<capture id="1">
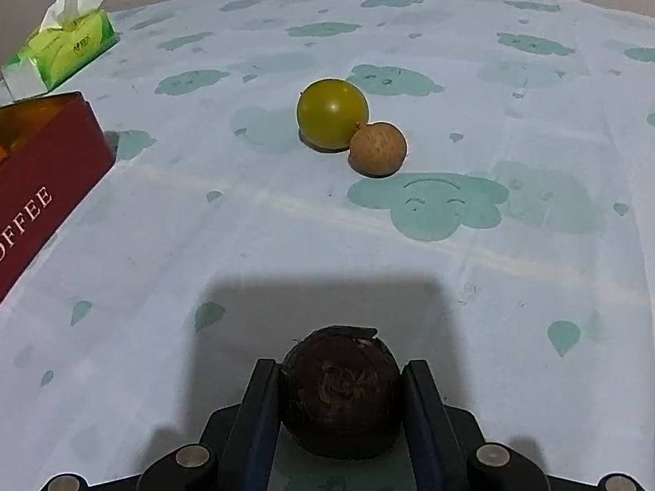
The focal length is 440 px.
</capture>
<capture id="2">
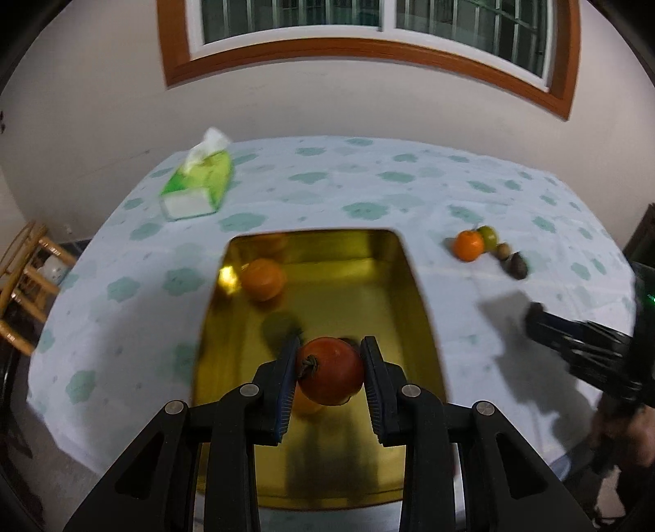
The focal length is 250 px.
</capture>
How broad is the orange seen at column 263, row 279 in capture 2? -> I'd put it at 4.4 cm.
